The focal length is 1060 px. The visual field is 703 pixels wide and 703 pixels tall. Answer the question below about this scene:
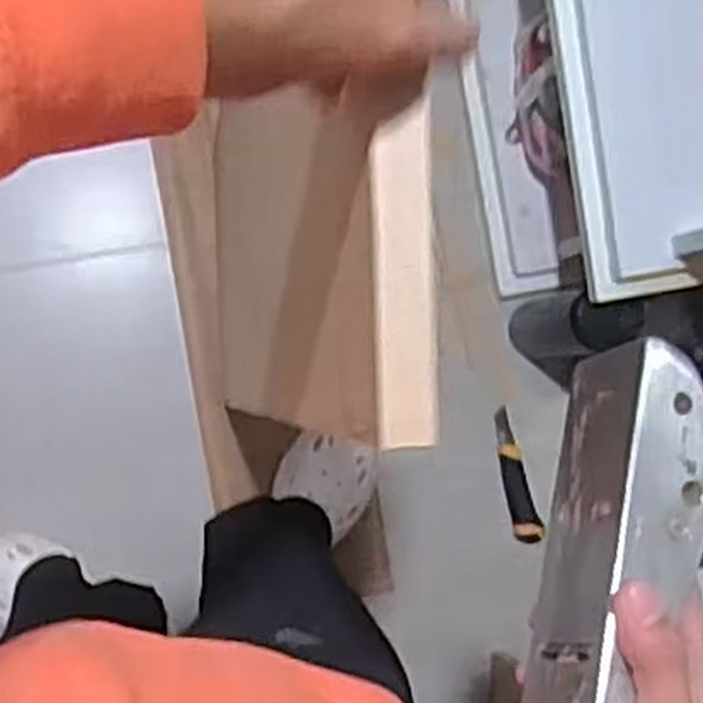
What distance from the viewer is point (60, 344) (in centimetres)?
133.7

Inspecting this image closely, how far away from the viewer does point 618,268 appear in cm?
113.6

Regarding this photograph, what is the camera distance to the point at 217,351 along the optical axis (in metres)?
1.325

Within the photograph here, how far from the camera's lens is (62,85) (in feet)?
0.816

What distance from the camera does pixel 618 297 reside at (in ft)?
3.745

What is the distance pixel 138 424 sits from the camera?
133.7 centimetres

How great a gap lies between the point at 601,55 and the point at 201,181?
1.593 feet

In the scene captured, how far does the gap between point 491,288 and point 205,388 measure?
39.2 centimetres

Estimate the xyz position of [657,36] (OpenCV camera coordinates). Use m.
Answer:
(0.310, -0.317, 1.114)

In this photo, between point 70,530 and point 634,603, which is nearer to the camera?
point 634,603

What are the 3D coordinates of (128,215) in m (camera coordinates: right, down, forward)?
(-0.277, -0.168, 1.323)

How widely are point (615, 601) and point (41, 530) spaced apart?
3.517 feet

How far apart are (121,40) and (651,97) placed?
3.125 ft

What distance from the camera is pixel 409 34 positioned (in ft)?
1.012

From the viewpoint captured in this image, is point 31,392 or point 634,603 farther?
point 31,392

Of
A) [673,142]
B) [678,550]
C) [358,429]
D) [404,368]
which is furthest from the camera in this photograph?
[358,429]

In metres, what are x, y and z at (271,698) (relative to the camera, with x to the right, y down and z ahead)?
(-0.040, 0.173, 0.519)

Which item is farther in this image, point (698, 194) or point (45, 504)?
point (45, 504)

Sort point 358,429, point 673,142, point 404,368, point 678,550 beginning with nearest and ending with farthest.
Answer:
point 404,368, point 678,550, point 673,142, point 358,429

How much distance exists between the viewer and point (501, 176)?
138.9cm

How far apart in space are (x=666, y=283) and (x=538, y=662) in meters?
0.805

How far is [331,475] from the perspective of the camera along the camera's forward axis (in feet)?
4.245

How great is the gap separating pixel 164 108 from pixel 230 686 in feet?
1.097
